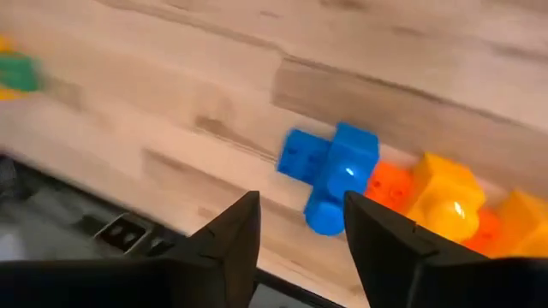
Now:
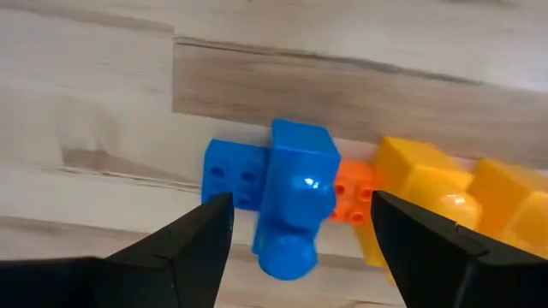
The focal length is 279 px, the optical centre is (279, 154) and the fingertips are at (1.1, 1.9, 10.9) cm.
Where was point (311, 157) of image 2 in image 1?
[357, 154]
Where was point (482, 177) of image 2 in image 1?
[509, 204]
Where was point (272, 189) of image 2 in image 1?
[326, 171]
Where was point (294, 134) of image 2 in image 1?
[350, 135]
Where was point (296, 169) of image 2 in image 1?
[344, 160]
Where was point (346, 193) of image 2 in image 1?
[382, 189]
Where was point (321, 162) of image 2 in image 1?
[362, 159]
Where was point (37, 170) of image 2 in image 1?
[179, 126]
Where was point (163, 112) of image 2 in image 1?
[262, 103]
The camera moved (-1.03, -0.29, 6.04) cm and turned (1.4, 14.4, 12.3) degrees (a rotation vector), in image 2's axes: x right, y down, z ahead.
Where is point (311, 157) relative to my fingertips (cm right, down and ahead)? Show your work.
Same point in image 1: (357, 154)
Lens distortion: small
Corrected for the turn = (357, 154) rotated by (-1.4, -14.4, -12.3) degrees = (284, 152)
Shift in x = 284 - 311 = -27 px
Pixels from centre = 284 - 279 = 5 px
Depth = (focal length × move right - pixels from centre × move ahead) / shift = (279 × (-1.03) - 5 × 6.04) / (-27) = (-287.37 - 30.2) / (-27) = -317.57 / (-27) = 11.8 cm
Right of the camera = (x - centre x) × depth / focal length = (311 - 279) × 11.8 / 279 = 1.4 cm
Down from the camera = (y - centre y) × depth / focal length = (157 - 154) × 11.8 / 279 = 0.1 cm
Offset = (right, down, depth) - fingertips = (1.4, 0.1, 11.8) - (1.1, 1.9, 10.9) = (0.3, -1.8, 0.9) cm
Would closing now pinch that exact spot? maybe
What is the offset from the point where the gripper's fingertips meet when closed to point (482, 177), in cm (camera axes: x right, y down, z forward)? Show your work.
Same point in image 1: (509, 204)
Lens distortion: small
Corrected for the turn = (509, 204) rotated by (-1.4, -14.4, -12.3) degrees = (415, 167)
Shift in x = 415 - 482 = -67 px
Pixels from centre = 415 - 279 = 136 px
Depth = (focal length × move right - pixels from centre × move ahead) / shift = (279 × (-1.03) - 136 × 6.04) / (-67) = (-287.37 - 821.44) / (-67) = -1108.81 / (-67) = 16.5 cm
Right of the camera ≈ 12.2 cm
Down from the camera ≈ 1.4 cm
Offset = (right, down, depth) - fingertips = (12.2, 1.4, 16.5) - (1.1, 1.9, 10.9) = (11.1, -0.5, 5.6) cm
Would closing now pinch that exact spot? no
